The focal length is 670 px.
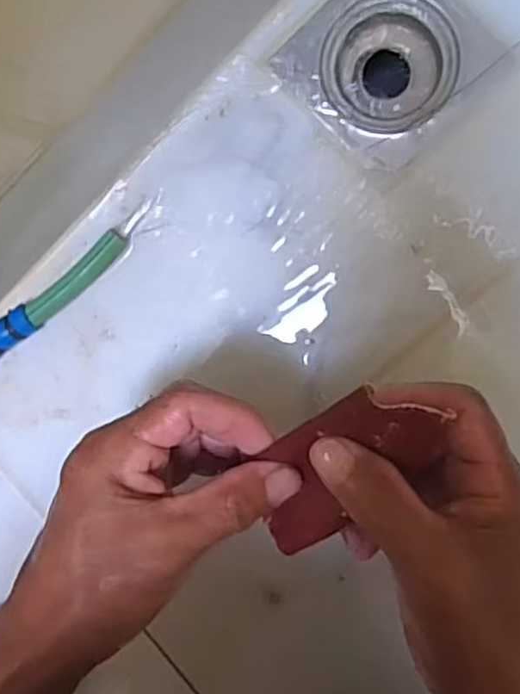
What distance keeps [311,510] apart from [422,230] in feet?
0.564

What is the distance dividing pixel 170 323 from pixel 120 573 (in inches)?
6.69

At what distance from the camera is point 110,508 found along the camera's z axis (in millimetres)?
273

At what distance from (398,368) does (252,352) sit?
85 mm

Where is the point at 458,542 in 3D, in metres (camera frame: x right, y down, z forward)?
(0.077, 0.075, 0.264)

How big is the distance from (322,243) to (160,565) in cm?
20.0

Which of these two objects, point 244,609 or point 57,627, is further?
point 244,609

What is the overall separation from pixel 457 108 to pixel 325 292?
125 mm

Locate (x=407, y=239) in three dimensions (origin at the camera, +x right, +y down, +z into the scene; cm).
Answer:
(8.4, -6.1, 37.9)

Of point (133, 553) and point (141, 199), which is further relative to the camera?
point (141, 199)

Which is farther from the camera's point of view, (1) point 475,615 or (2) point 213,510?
(2) point 213,510

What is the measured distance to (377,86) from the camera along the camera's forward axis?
39.5cm

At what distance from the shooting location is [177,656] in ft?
1.382

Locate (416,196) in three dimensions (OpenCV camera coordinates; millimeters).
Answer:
(88, -85, 376)

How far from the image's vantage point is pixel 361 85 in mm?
396

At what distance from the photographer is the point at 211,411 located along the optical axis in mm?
287

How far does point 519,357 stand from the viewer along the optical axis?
1.236 feet

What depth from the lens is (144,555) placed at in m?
0.274

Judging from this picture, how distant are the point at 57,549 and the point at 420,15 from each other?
0.329m

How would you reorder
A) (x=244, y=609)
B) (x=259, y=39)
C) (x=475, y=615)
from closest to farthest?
1. (x=475, y=615)
2. (x=259, y=39)
3. (x=244, y=609)

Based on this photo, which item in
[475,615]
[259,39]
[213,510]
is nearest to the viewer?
[475,615]

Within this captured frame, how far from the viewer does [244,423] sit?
294 mm

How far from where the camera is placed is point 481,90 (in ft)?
1.193
